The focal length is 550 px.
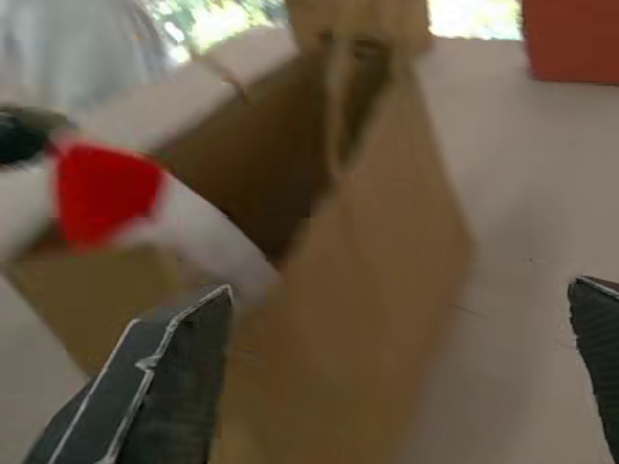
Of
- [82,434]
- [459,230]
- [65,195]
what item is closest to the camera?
[82,434]

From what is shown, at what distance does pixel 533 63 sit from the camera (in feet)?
1.676

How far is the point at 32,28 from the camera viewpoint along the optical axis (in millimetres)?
874

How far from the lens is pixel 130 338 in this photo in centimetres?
7.4

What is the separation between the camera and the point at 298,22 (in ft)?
2.136

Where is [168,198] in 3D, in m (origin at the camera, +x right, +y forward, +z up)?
(-0.047, 0.187, 0.011)

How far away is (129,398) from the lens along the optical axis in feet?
0.211

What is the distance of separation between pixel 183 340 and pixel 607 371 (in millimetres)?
67

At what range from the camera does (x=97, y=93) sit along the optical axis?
2.984 ft

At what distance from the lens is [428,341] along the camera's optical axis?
11.14 inches

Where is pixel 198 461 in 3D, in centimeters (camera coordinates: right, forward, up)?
(-1.6, 7.9, -3.3)

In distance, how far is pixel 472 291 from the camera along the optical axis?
1.039 feet

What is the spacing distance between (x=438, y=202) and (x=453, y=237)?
0.095 feet

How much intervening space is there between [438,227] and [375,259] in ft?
0.252

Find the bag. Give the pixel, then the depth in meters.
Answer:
(356, 255), 0.218 meters

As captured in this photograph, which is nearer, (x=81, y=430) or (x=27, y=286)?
(x=81, y=430)

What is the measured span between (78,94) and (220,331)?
3.022 ft
